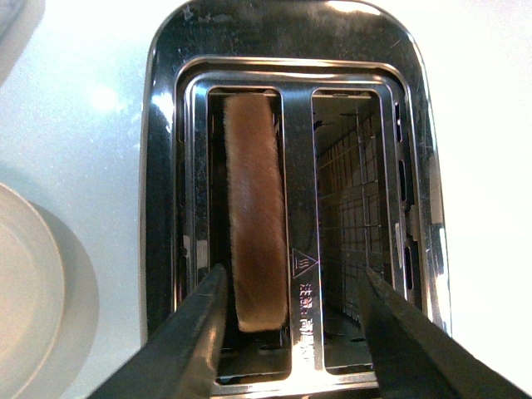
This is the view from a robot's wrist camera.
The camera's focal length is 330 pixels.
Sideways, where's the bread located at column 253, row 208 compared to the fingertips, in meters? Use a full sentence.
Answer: Taken left-right from the claw, the bread located at column 253, row 208 is located 0.014 m to the left.
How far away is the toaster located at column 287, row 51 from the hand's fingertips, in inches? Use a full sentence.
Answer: Measured at the fingertips, my distance to the toaster located at column 287, row 51 is 4.8 in.
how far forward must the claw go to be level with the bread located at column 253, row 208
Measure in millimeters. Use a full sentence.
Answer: To be level with the bread located at column 253, row 208, the gripper must still advance 57 mm.
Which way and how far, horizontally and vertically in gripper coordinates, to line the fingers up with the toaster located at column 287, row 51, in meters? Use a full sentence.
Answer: To line the gripper up with the toaster located at column 287, row 51 in its own frame, it should move 0.002 m to the right and 0.053 m up.
